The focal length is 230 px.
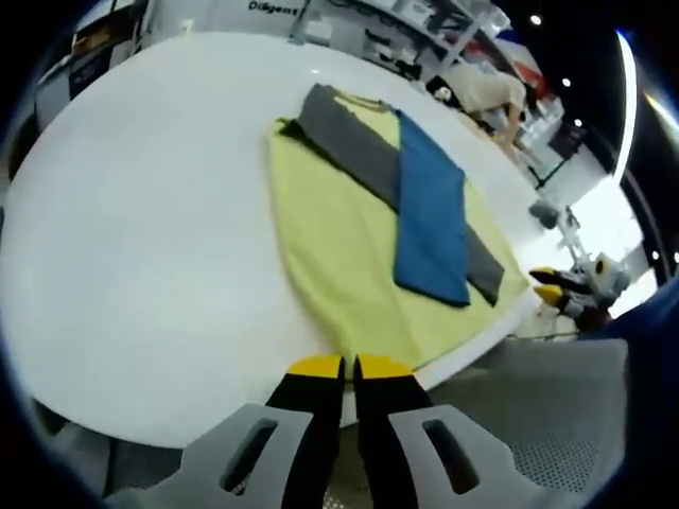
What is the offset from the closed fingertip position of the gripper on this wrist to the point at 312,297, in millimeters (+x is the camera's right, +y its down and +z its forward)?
(-17, -24, 13)

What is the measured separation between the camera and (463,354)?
0.164 meters

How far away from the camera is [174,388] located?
0.077 meters

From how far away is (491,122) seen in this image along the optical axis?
1.337m

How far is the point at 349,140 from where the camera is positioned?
245mm

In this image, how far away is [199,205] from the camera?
13.4 cm

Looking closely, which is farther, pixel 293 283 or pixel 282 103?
pixel 282 103

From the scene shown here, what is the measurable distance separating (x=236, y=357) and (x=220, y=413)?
3.4 centimetres

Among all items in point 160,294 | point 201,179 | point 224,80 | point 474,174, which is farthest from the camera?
point 474,174

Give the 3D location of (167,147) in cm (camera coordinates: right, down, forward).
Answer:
(-16.4, -9.8, 14.2)

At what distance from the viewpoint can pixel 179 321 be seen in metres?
0.096

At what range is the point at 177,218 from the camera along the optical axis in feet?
0.400

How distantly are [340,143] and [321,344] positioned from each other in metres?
0.206

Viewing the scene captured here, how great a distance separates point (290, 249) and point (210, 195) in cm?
7.5

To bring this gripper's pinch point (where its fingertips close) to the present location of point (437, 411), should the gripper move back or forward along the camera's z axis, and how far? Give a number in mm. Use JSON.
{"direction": "back", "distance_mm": 69}

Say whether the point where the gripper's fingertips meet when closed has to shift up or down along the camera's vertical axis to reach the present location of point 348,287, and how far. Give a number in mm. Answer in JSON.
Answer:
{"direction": "up", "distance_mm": 28}

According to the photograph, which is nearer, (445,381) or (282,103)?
(445,381)

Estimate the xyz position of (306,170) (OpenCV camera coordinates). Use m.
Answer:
(-0.035, -0.076, 0.191)

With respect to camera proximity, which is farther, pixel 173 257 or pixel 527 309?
pixel 527 309

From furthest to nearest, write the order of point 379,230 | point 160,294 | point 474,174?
point 474,174 → point 379,230 → point 160,294

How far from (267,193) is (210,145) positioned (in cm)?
8.3

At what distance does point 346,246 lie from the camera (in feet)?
0.549

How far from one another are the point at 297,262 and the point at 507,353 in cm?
23.7

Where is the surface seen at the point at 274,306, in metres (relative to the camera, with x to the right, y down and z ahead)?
(-0.041, 0.031, 0.125)

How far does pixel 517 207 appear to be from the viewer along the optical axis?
51.5 centimetres

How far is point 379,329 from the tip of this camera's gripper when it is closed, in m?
0.033

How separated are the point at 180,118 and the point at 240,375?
257 millimetres
